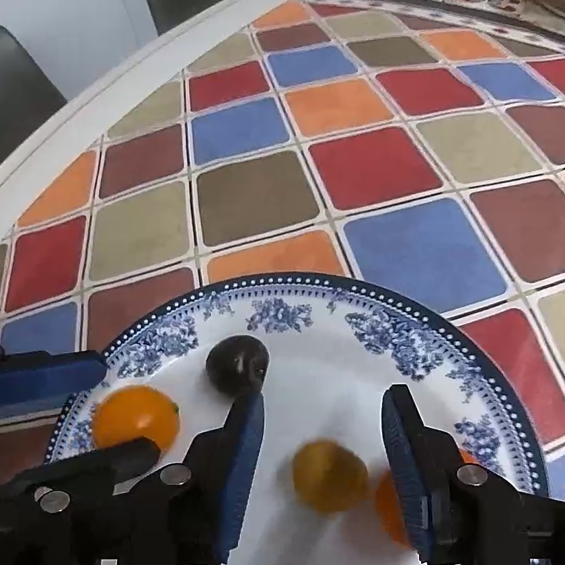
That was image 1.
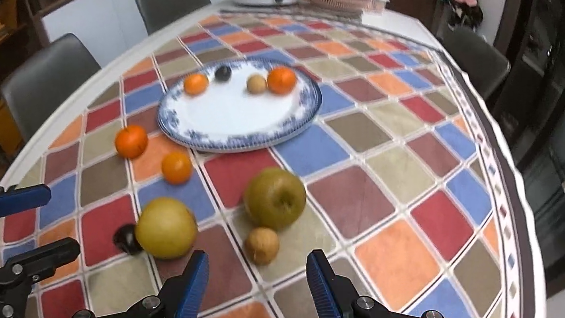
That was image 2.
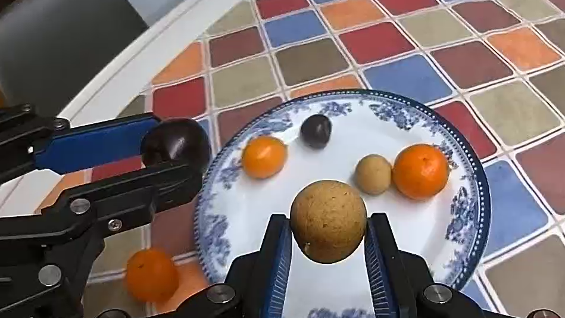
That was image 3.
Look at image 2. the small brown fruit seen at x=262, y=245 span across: 2.6 cm
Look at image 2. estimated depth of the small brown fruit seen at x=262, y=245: 17.3 cm
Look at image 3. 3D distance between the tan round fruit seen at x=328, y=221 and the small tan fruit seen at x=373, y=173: 15.7 cm
